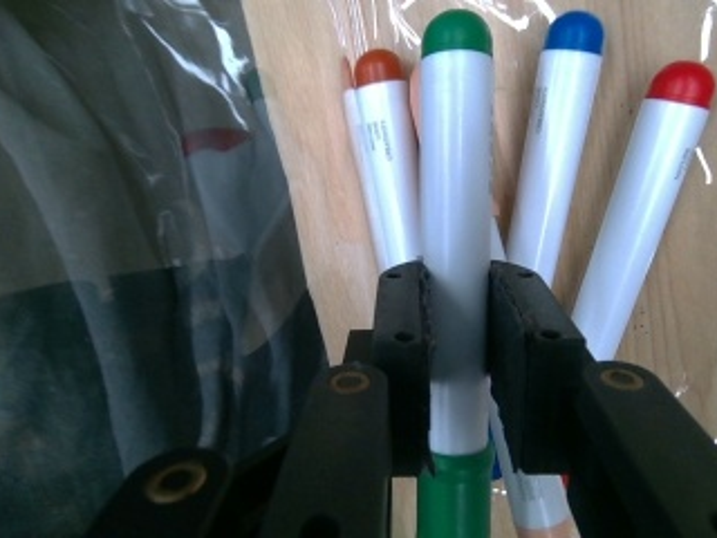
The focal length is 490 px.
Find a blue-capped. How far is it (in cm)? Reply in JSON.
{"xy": [559, 135], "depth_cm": 12.4}
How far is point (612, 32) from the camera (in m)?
0.124
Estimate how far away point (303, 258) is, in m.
0.171
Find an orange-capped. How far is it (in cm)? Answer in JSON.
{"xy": [388, 146], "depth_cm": 13.4}
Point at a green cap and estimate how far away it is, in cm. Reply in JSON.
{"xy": [455, 34], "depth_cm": 9.1}
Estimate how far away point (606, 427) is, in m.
0.062
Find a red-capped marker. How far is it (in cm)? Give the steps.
Position in the image: (646, 191)
Endpoints: (612, 197), (668, 219)
Apparent span = √((668 − 612)² + (219 − 197)²) = 60 px
Actual span ≈ 1.4 cm
Distance = focal length × actual span / apparent span = 490 × 1.4 / 60 = 11.4 cm
